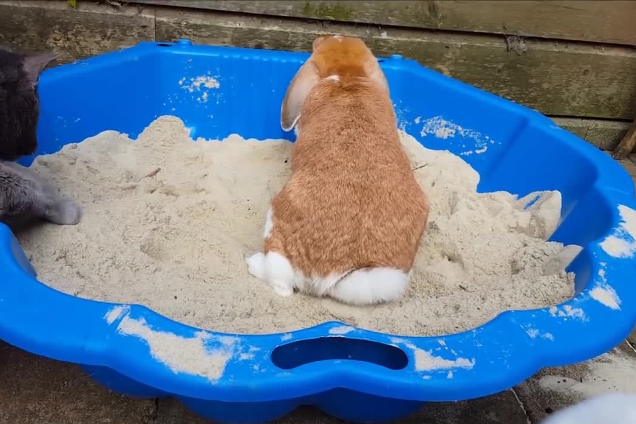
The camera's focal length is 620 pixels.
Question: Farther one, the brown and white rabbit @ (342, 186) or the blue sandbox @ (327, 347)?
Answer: brown and white rabbit

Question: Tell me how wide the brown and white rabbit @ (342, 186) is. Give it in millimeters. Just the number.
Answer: 185

